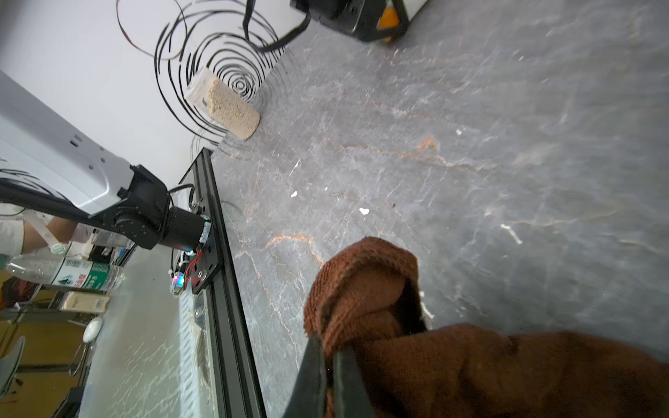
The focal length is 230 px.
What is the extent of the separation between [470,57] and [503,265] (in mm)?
187

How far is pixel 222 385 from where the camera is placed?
26.3cm

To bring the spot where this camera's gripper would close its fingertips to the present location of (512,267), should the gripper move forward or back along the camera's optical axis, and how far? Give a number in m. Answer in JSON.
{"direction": "forward", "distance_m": 0.052}

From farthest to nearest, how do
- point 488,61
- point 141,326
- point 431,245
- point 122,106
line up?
1. point 122,106
2. point 141,326
3. point 488,61
4. point 431,245

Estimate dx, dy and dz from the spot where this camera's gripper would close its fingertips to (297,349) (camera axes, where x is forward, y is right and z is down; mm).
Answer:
(126, -30, 75)

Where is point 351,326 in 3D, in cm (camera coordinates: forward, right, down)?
(8.1, 0.8, 3.8)

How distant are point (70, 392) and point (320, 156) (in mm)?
724

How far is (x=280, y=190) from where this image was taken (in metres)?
0.341

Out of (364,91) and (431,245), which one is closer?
(431,245)

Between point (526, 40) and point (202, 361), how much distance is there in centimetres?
46.2

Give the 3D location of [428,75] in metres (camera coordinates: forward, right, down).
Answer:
(0.248, 0.106, -0.132)

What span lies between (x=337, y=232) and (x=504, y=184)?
145 millimetres

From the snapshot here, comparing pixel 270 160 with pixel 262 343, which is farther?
pixel 270 160

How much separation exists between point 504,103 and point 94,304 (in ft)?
3.088

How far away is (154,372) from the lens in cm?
36.0

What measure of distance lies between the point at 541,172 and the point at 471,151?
0.047 meters

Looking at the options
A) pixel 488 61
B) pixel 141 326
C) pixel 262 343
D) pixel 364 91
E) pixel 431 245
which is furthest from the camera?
pixel 141 326

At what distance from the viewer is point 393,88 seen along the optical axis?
273mm

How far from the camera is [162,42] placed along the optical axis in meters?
0.501

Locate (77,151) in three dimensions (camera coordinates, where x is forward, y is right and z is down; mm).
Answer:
(268, -289, -61)

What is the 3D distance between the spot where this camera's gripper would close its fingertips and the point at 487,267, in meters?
0.121

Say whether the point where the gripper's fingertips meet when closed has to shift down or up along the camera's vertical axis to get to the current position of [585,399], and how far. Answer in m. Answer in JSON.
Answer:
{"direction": "down", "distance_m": 0.028}

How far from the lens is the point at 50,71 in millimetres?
459

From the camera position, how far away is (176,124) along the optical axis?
0.593m

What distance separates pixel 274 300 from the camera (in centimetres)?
26.4

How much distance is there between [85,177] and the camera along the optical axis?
0.894 ft
